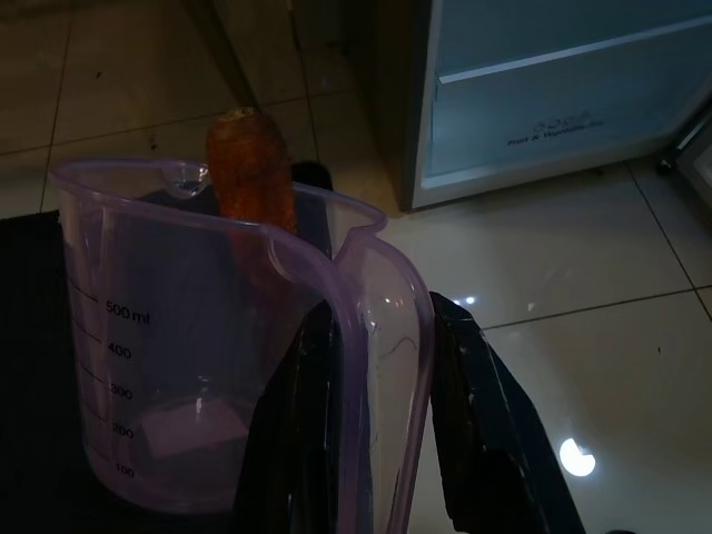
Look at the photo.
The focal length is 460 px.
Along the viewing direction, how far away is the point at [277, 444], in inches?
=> 2.6 inches
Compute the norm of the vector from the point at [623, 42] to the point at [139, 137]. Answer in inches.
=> 35.2 inches
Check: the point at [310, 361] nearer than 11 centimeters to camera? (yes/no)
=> yes
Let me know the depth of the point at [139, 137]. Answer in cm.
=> 96.1 centimeters
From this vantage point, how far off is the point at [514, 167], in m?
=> 0.799 meters
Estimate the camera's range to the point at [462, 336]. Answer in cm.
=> 8.3 centimeters
